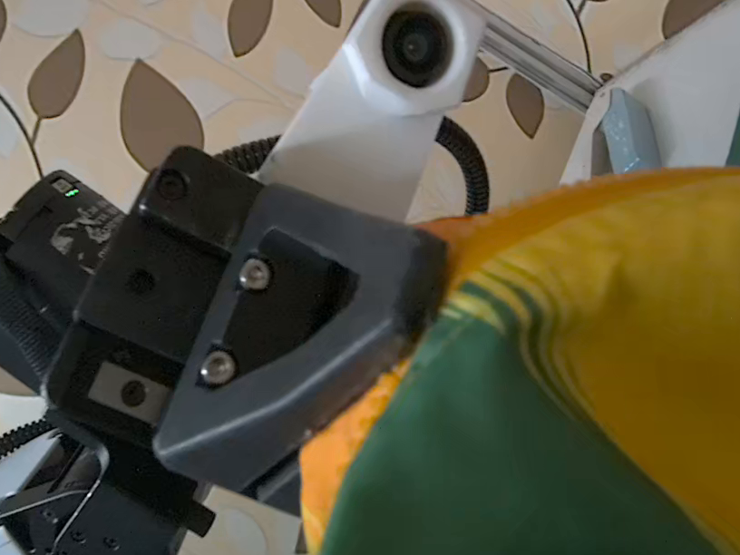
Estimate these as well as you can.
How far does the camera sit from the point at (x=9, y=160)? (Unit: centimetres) Around 69.7 centimetres.
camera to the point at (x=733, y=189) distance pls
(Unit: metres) Around 0.092 metres.
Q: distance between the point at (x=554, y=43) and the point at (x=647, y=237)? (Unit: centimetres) Around 81.2 centimetres.
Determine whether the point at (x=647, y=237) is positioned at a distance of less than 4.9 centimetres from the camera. No.
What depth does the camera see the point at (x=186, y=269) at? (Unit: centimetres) Around 15.3 centimetres.
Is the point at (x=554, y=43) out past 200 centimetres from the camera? No.
